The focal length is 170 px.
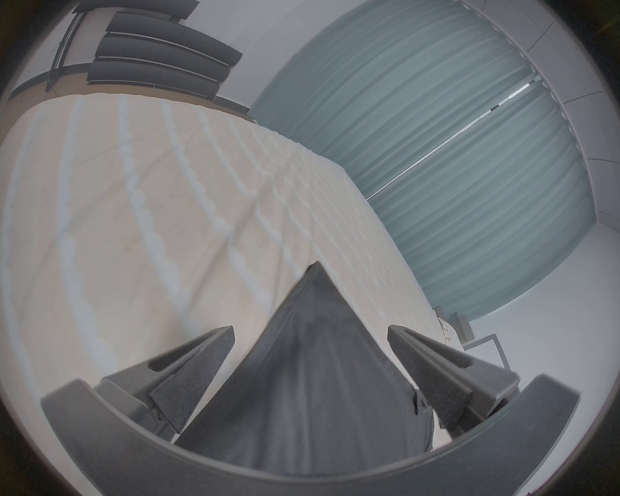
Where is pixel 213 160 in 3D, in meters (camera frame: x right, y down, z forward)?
(-0.146, -0.133, 0.218)

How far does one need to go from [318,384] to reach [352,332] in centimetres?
10.5

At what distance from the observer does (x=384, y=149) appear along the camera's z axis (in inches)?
46.48

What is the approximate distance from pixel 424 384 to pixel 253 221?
0.752ft

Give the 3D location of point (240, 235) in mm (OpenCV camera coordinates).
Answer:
(-81, -15, 190)

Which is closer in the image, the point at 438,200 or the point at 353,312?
the point at 353,312

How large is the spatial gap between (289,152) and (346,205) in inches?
11.19

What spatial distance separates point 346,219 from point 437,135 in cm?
127.3

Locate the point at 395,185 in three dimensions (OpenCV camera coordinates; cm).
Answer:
(70.5, -51.8, 123.7)

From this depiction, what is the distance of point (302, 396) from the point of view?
13.1 cm

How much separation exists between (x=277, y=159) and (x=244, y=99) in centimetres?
206.1

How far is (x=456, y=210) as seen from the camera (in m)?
1.083

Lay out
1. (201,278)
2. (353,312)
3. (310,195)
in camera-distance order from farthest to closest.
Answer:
(310,195), (353,312), (201,278)

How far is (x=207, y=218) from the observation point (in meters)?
0.168

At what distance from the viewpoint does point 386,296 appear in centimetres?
44.5

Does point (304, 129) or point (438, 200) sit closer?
point (438, 200)

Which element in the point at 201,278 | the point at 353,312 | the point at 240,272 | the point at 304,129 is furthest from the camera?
the point at 304,129

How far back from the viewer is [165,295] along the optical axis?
0.103 meters

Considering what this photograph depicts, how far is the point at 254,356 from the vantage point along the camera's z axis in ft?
0.413

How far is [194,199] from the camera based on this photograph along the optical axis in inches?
6.52

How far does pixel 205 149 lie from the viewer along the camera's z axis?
21.7 cm

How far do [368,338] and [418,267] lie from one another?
1.421 m

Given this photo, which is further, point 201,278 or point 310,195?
point 310,195
